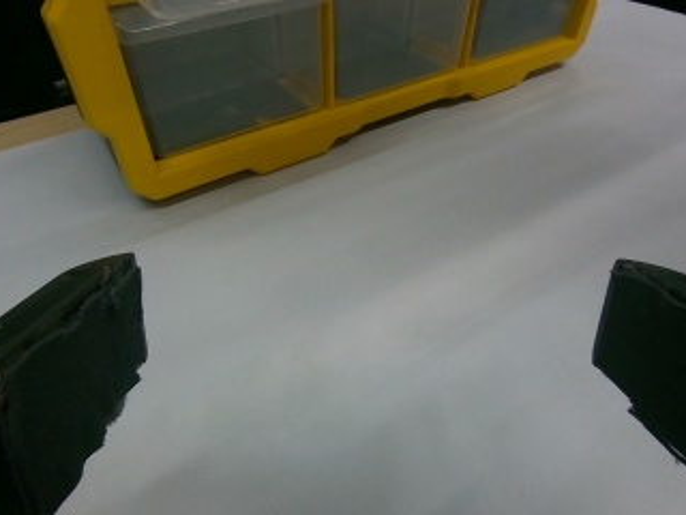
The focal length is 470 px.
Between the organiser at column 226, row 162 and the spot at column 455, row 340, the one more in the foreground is the spot at column 455, row 340.
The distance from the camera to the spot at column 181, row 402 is 18.4cm.
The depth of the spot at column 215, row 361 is 19.8cm.
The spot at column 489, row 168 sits 30.6cm from the camera.
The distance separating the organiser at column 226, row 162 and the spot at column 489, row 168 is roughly 16.7cm.
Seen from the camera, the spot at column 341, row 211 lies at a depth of 27.2cm.
